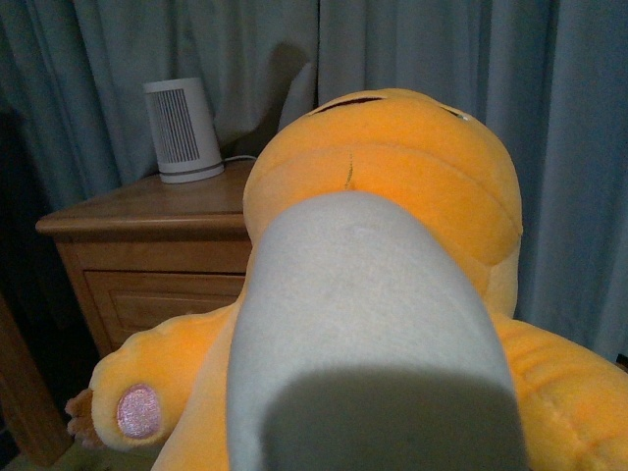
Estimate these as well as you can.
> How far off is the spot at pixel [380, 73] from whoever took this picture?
71.1 centimeters
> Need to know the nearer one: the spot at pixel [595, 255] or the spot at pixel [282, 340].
The spot at pixel [282, 340]
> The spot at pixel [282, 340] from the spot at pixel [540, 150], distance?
72.7 centimeters
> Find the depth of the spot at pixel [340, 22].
69.7 centimeters
